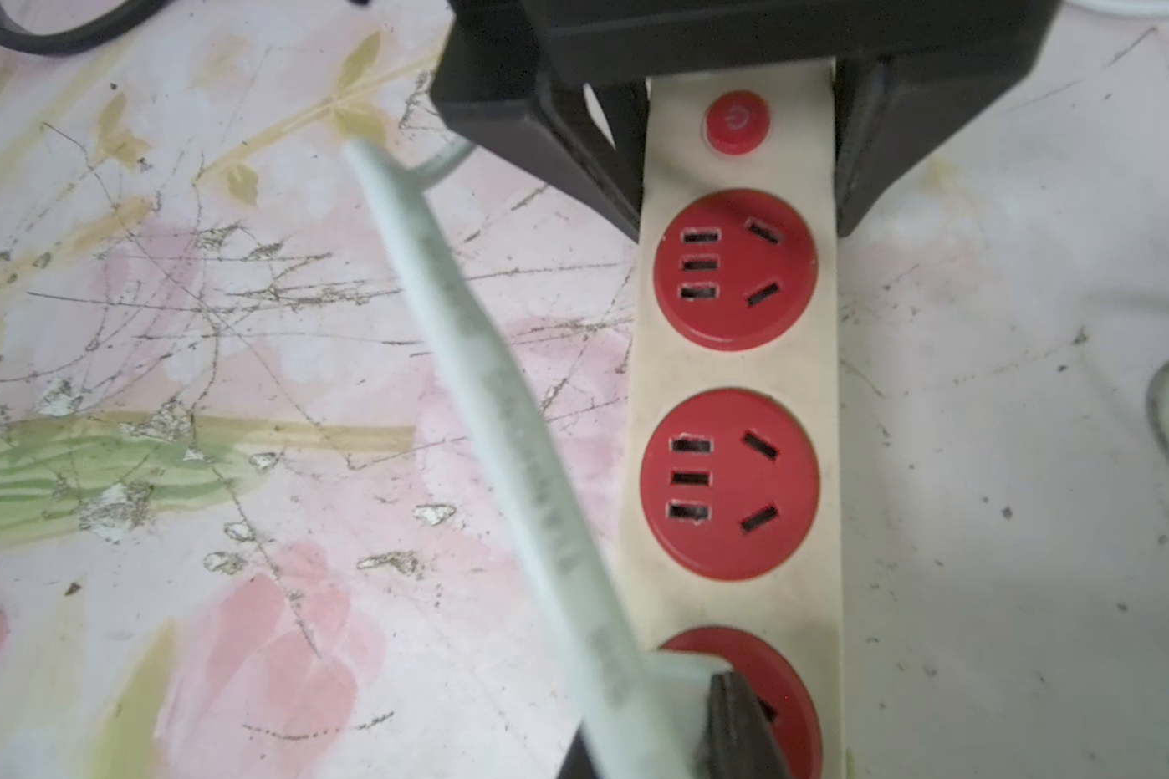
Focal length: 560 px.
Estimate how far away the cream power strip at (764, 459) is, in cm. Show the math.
Physical size ≈ 4.3 cm
Opposite edges: (626, 461), (839, 458)
Size in the image = √((839 - 626)² + (461 - 458)²) = 213 px
Depth = focal length × physical size / size in the image = 560 × 4.3 / 213 = 11.3 cm
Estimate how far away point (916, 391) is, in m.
0.144
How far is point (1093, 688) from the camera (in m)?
0.123
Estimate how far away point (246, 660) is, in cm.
16.4
